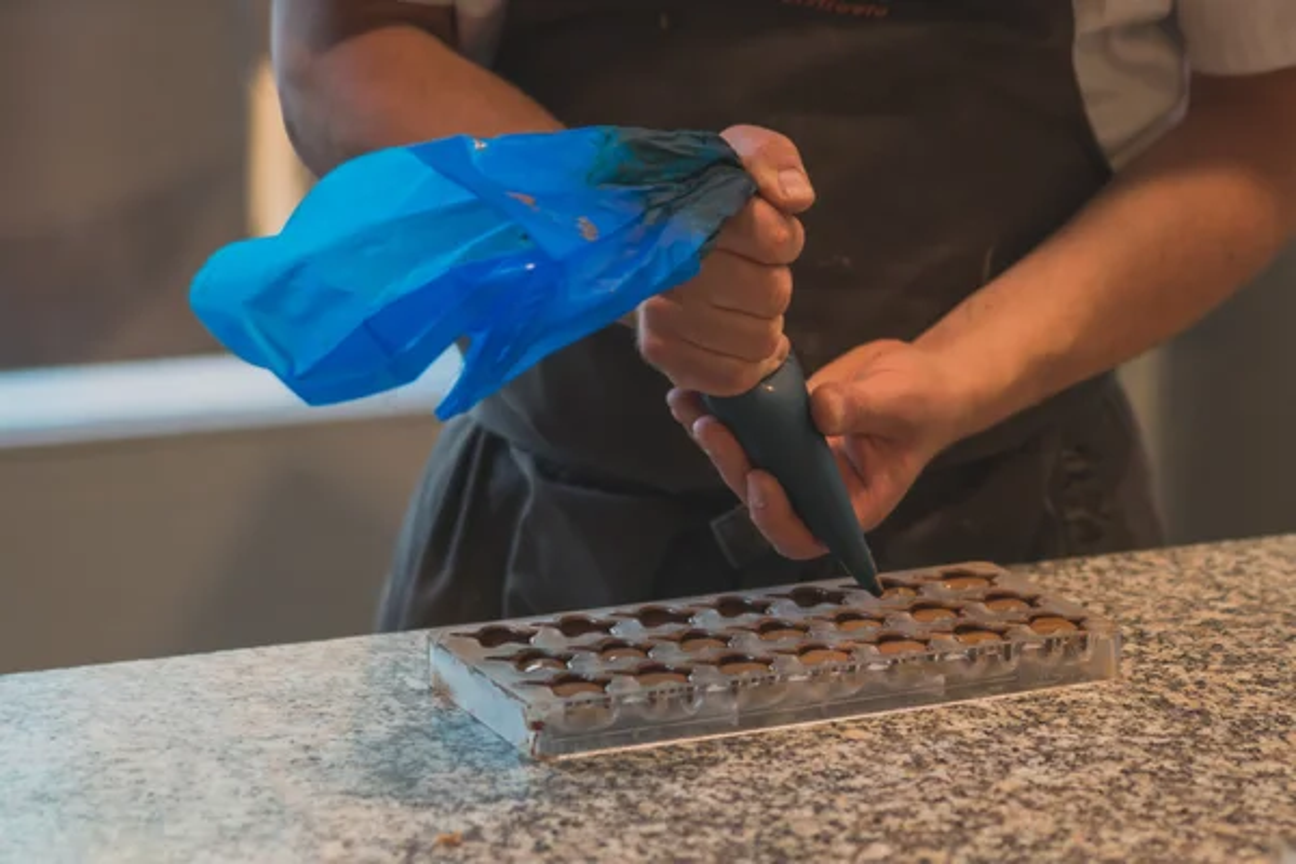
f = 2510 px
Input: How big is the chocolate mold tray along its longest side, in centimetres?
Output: 28.1
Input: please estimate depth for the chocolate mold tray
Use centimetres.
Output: 102.5
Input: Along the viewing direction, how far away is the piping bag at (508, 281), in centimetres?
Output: 97.0
